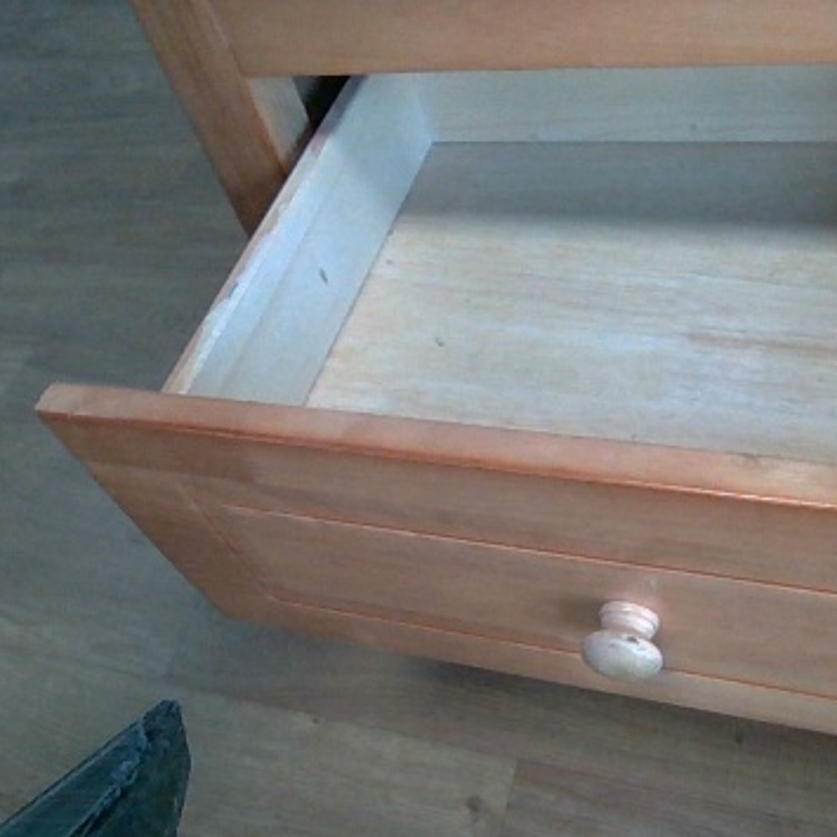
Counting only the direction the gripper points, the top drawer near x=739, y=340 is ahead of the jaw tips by 29.7 cm.
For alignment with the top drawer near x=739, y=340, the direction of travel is right.
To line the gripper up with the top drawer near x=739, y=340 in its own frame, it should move 9.9 cm right and 6.2 cm down.
